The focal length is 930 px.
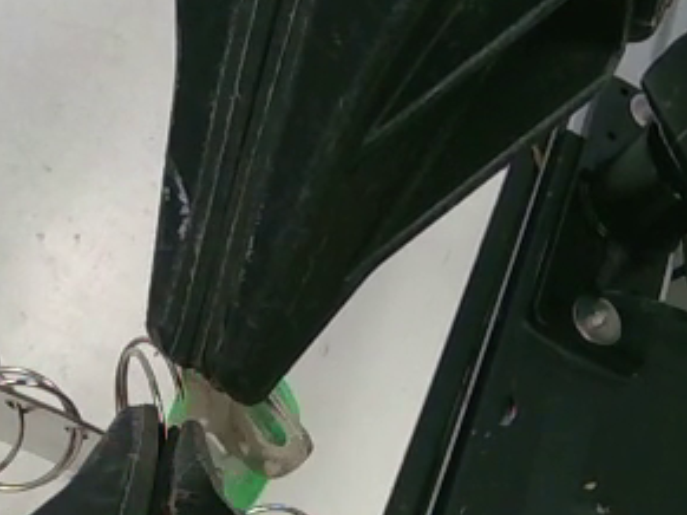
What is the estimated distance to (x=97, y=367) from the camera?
1.364 ft

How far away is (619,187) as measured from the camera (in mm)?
545

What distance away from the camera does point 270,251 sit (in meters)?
0.119

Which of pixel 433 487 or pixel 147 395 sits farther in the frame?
pixel 433 487

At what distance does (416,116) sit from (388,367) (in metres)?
0.359

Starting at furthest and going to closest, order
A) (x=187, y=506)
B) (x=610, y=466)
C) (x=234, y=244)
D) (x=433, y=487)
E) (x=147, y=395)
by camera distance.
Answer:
(x=610, y=466) > (x=433, y=487) > (x=147, y=395) > (x=234, y=244) > (x=187, y=506)

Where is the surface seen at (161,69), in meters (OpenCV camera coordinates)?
(-0.100, -0.102, 0.506)

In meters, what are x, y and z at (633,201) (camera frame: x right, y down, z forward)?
(0.155, -0.029, 0.538)

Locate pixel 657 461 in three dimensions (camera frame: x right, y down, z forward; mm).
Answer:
(164, 109, 516)

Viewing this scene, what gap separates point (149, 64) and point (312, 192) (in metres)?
0.414

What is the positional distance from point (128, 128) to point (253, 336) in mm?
378

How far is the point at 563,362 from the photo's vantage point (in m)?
0.522

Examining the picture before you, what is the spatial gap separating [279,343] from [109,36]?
416 millimetres

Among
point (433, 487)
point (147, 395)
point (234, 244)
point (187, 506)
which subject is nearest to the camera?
point (187, 506)

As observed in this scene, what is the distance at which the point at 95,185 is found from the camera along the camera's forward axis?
18.03 inches

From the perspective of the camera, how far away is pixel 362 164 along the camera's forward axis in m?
0.122

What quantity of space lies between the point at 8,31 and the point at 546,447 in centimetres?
35.5

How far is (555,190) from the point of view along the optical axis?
575mm

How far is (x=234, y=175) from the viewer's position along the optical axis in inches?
4.66

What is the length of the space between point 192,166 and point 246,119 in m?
0.011

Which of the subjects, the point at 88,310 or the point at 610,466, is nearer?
the point at 88,310

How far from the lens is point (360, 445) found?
1.482 ft
